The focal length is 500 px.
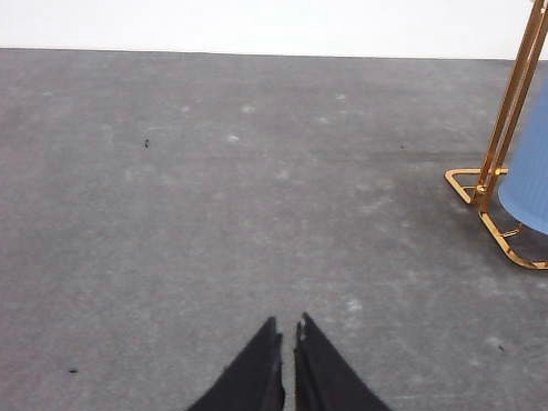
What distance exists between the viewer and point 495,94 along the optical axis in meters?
0.607

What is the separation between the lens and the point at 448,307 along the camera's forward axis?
294 mm

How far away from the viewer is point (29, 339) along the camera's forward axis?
0.865ft

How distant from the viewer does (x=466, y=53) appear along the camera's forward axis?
2.359ft

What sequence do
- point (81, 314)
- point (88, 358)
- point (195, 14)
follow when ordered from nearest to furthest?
point (88, 358), point (81, 314), point (195, 14)

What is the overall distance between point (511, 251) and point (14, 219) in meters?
0.338

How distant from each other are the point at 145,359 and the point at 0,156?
0.263 m

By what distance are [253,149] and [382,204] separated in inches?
5.32

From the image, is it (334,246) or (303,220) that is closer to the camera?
(334,246)

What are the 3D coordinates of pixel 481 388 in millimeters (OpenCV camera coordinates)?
(103, 90, 247)

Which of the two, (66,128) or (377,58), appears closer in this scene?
(66,128)

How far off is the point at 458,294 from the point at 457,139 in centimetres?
23.5

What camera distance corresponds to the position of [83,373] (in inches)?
9.71

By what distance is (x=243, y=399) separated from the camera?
0.285ft

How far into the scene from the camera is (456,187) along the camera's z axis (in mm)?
410

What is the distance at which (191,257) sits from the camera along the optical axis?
325mm

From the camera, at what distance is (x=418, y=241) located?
349mm

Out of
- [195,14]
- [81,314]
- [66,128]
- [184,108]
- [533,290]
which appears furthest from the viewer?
[195,14]

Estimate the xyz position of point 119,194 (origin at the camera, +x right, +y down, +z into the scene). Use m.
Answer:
(-0.116, -0.008, 0.383)

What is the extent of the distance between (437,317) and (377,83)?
0.399m

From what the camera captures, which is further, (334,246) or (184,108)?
(184,108)

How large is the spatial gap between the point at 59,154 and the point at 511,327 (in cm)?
36.6

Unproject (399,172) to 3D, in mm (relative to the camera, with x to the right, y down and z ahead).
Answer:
(109, -28, 432)
